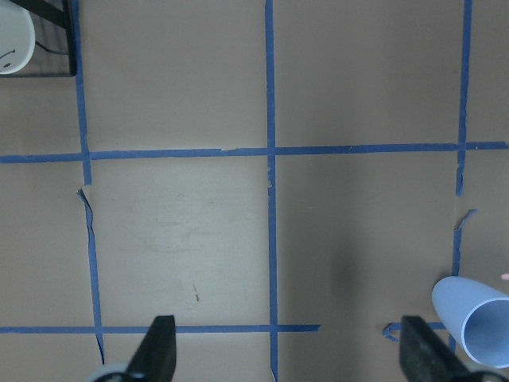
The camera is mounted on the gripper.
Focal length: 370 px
how far the cup at <472, 309> from gripper fingers
Roughly is fine. Don't use digits.
Answer: thirty-two centimetres
